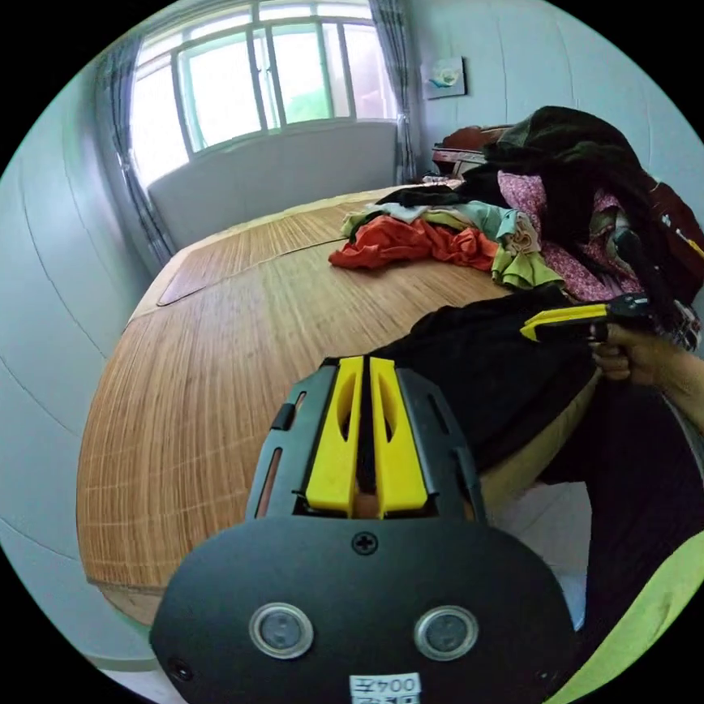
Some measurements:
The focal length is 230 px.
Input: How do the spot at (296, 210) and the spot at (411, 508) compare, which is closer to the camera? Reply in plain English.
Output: In the comparison between the spot at (296, 210) and the spot at (411, 508), the closer to the camera is the spot at (411, 508).
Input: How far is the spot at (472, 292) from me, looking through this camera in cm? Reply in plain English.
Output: Seen from the camera, the spot at (472, 292) lies at a depth of 47.6 centimetres.
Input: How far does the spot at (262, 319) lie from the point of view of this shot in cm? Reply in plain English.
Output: The range from the camera to the spot at (262, 319) is 49.6 centimetres.
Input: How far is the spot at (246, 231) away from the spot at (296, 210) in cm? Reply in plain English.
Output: Taking depth into account, the spot at (246, 231) and the spot at (296, 210) are 36.1 centimetres apart.
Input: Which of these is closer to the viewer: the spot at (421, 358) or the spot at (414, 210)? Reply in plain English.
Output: Between the spot at (421, 358) and the spot at (414, 210), the lens is nearest to the spot at (421, 358).
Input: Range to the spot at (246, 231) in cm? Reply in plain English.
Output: Looking through the camera, the spot at (246, 231) is about 115.0 centimetres away.
